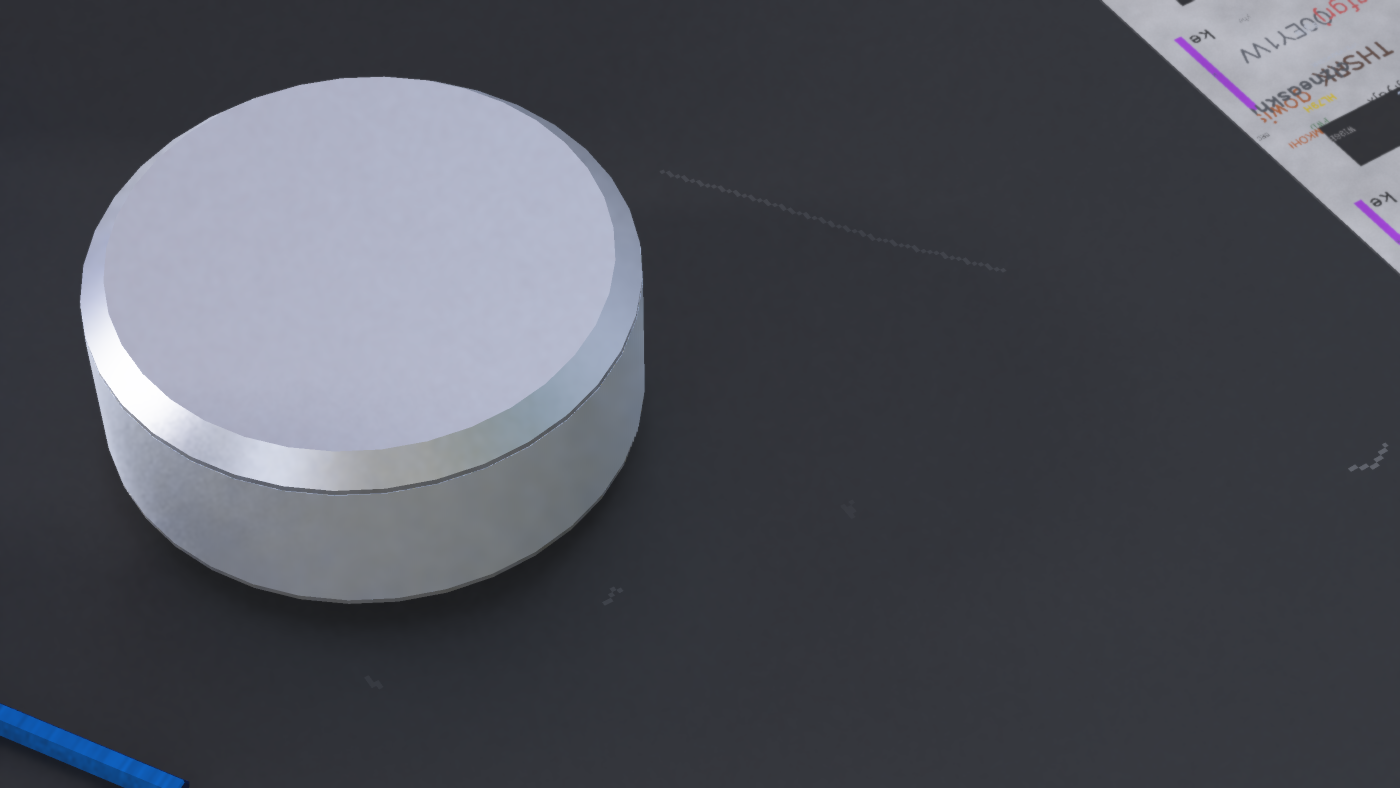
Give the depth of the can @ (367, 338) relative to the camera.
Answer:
18.4 in
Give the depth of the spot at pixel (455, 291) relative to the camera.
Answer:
18.7 in
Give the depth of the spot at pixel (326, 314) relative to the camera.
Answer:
18.6 in
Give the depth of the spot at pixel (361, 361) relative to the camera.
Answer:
18.3 in
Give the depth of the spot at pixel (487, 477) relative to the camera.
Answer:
18.1 in
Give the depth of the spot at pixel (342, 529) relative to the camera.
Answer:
18.2 in
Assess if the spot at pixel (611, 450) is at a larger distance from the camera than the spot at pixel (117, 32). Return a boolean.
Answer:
False
